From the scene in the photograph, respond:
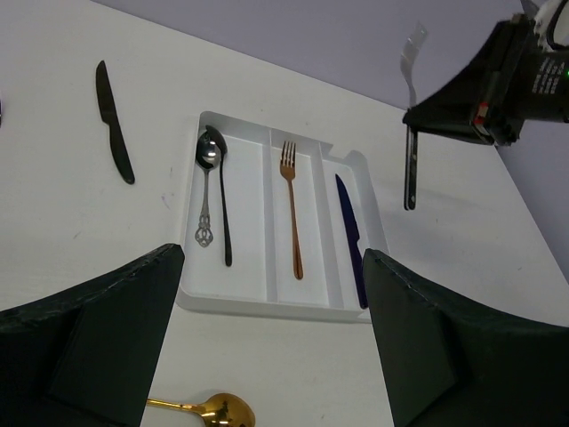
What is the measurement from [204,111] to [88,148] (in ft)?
0.490

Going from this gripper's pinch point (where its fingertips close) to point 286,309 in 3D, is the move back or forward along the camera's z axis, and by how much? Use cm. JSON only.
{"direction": "forward", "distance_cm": 22.2}

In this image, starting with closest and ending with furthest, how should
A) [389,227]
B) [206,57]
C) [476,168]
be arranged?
[389,227], [206,57], [476,168]

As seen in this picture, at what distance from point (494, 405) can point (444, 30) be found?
2.382ft

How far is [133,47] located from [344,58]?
376 millimetres

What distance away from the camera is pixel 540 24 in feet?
0.958

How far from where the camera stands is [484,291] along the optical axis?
1.783 ft

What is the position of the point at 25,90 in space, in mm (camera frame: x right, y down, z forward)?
(-314, -153, 418)

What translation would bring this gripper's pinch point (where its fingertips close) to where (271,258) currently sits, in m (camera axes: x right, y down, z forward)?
(-0.009, 0.033, 0.266)

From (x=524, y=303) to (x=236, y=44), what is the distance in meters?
0.668

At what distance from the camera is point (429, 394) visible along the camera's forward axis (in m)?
0.081

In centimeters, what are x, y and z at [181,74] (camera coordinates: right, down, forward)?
(-16.2, -22.4, 54.6)

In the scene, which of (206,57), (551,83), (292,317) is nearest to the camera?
(551,83)

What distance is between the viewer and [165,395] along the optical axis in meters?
0.304

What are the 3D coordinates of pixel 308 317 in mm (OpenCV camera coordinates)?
(27, 113, 394)

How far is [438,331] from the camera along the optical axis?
2.98 inches

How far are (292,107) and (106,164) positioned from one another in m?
0.331

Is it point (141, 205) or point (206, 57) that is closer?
point (141, 205)

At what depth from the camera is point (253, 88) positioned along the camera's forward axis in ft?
1.965

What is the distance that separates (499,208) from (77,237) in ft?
2.403

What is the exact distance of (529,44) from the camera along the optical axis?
29.0 cm

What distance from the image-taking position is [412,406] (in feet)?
0.299

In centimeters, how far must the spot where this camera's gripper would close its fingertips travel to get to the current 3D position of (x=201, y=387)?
23.0

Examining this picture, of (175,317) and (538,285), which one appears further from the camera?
(538,285)

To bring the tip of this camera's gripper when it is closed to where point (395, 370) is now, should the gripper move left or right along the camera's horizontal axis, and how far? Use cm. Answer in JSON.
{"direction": "right", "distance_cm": 4.0}

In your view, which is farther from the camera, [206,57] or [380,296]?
[206,57]

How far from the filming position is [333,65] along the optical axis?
680 millimetres
